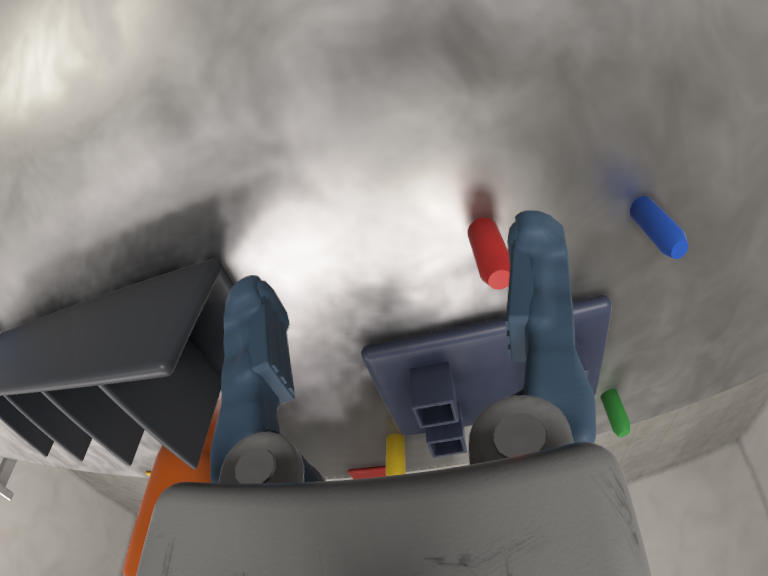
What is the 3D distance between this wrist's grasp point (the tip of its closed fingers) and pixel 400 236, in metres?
0.104

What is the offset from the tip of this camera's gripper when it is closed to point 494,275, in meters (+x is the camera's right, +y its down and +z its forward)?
(0.051, 0.000, 0.061)

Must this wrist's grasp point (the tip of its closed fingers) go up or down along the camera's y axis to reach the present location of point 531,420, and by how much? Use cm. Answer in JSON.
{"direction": "down", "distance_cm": 2.8}

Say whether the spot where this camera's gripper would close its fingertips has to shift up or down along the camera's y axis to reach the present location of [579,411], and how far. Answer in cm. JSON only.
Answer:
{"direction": "down", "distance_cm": 2.7}

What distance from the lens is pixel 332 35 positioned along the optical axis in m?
0.154

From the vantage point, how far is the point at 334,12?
147mm

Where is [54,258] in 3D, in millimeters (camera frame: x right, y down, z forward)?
(-252, -23, 231)

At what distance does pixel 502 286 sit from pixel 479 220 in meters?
0.045

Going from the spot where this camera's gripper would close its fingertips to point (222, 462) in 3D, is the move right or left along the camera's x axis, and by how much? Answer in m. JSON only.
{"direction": "left", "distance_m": 0.036}

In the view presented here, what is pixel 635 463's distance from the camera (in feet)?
7.910

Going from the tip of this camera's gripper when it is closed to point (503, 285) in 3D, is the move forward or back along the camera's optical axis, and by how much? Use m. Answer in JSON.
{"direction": "forward", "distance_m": 0.065}

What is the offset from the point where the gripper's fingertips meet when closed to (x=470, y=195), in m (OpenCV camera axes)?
(0.045, -0.044, 0.083)

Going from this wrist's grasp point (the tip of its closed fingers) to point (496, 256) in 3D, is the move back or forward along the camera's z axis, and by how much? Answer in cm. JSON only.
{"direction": "forward", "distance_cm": 6.2}

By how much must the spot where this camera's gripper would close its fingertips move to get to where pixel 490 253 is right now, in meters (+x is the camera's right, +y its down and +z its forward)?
(0.050, -0.011, 0.066)

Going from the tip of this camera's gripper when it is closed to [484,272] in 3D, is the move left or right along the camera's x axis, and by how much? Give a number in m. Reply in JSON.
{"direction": "right", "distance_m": 0.047}

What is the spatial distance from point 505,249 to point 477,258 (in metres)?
0.015

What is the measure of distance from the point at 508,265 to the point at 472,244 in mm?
30

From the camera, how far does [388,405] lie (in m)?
0.305

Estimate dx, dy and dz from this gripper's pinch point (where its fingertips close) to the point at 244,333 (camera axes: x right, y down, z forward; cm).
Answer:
(-4.0, 1.8, -1.7)

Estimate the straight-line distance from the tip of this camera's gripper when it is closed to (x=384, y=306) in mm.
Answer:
135
